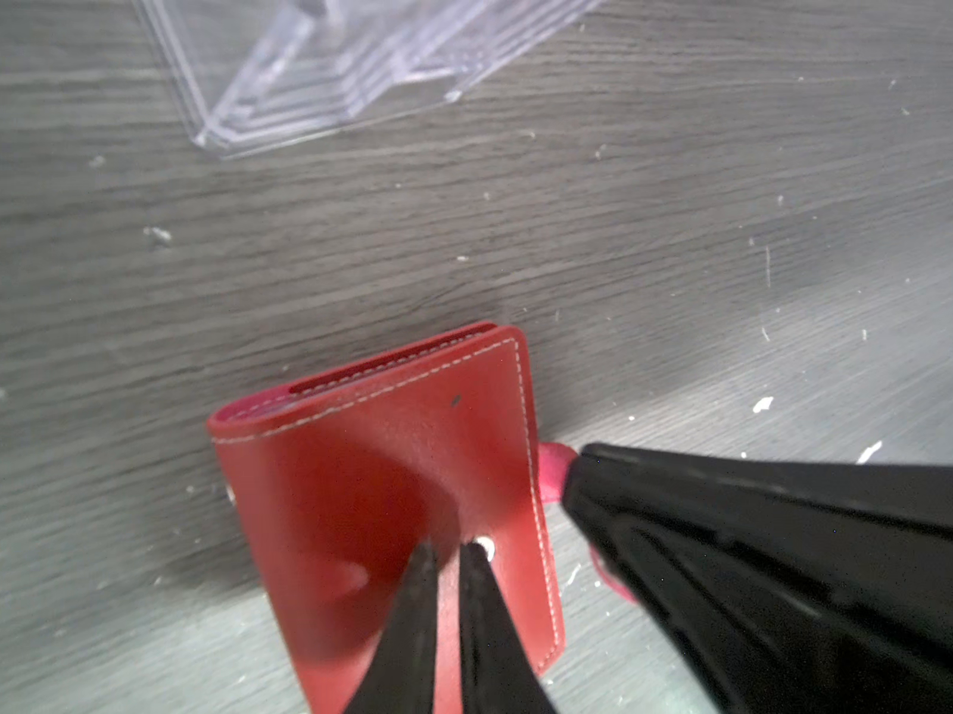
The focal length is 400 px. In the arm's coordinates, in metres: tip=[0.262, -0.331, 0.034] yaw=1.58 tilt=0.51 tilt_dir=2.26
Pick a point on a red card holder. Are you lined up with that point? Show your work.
Red card holder: at (384, 462)
Going straight down, the gripper lands at: (403, 521)
Error right in the image ≈ -0.012 m
Error up in the image ≈ 0.029 m
Image right, in the arm's axes = (cos(yaw), sin(yaw)) = (cos(1.58), sin(1.58)) = (-0.009, 1.000)
Image up, in the arm's axes = (-sin(yaw), cos(yaw)) = (-1.000, -0.009)
Move = error right × image right + error up × image up = -0.012 × (-0.009, 1.000) + 0.029 × (-1.000, -0.009) = (-0.029, -0.012) m
Target = tip + move = (0.262, -0.331) + (-0.029, -0.012) = (0.233, -0.343) m
Distance to move = √((-0.029)² + (-0.012)²) = 0.031 m
Lined up (within 0.02 m)? 0.031 ≥ 0.02, so no
